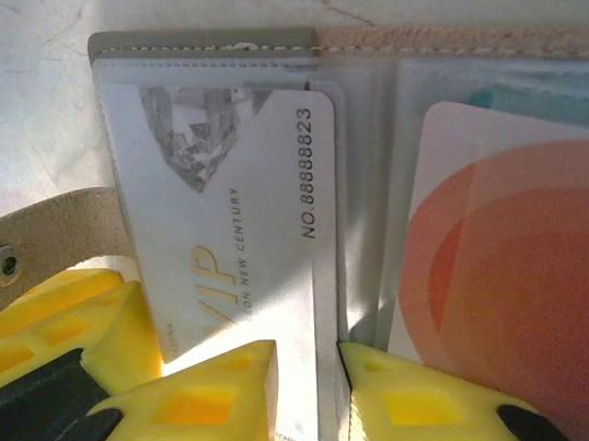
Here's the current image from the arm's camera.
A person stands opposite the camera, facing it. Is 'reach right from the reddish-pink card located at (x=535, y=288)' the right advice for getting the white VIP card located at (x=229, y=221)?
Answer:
yes
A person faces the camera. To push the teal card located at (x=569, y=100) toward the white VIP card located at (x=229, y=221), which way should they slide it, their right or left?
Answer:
right
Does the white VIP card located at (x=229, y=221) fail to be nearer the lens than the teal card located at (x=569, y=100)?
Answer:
yes
